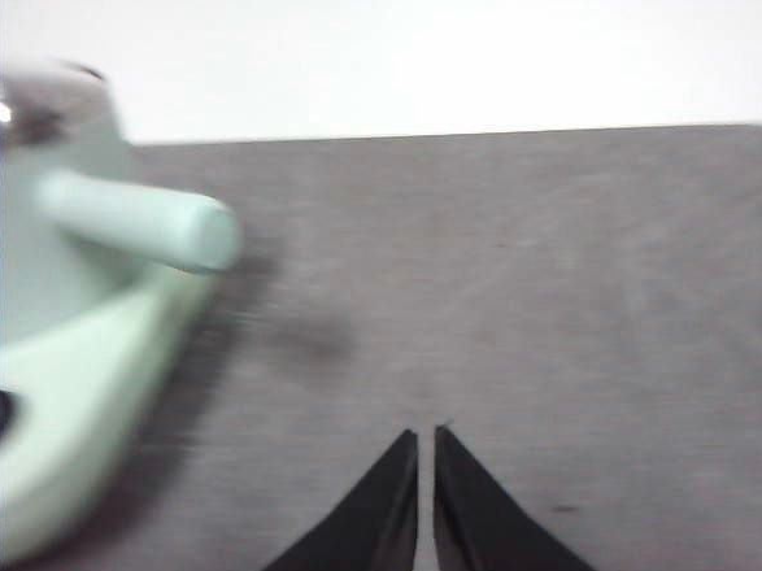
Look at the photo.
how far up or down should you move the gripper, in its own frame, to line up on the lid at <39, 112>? 6.0 cm up.
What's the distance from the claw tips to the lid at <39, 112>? Roughly 23.3 cm.
